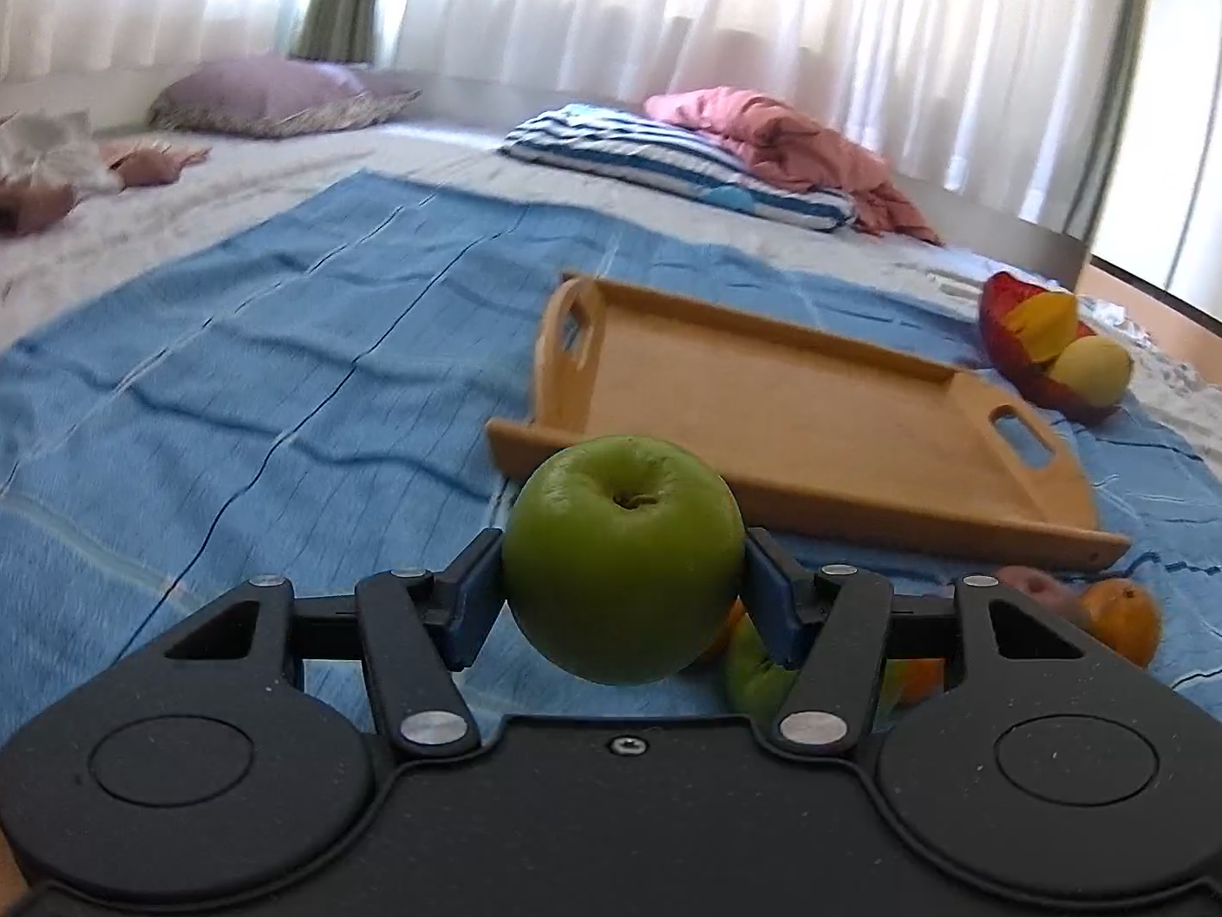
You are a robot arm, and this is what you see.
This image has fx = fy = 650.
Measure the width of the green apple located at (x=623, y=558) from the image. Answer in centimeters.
4.9cm

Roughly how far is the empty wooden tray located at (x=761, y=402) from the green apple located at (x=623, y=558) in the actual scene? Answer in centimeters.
30.1cm

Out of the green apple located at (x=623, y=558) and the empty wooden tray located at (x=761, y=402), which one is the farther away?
the empty wooden tray

